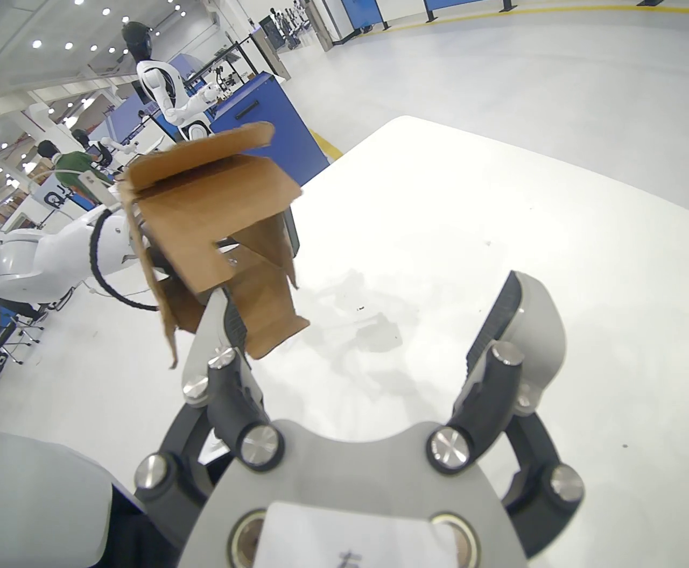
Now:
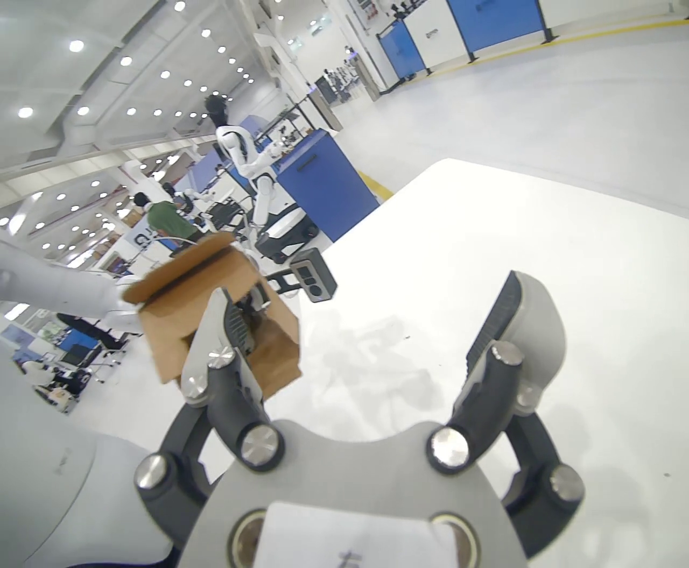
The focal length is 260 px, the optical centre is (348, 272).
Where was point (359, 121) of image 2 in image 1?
[309, 72]
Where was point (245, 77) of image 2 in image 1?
[177, 9]
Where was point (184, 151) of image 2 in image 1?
[101, 93]
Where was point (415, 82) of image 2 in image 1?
[371, 35]
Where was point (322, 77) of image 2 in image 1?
[267, 17]
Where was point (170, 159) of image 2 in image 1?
[84, 102]
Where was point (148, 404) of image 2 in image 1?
[77, 385]
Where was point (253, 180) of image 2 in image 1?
[183, 129]
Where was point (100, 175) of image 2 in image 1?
[1, 120]
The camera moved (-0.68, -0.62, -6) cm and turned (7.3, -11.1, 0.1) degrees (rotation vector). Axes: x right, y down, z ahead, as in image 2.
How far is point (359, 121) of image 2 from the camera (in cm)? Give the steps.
Match in image 1: (309, 72)
Lens distortion: too large to triangulate
Depth ≈ 536.6 cm
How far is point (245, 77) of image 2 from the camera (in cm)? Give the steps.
Match in image 1: (177, 9)
Lens distortion: too large to triangulate
Depth ≈ 590.2 cm
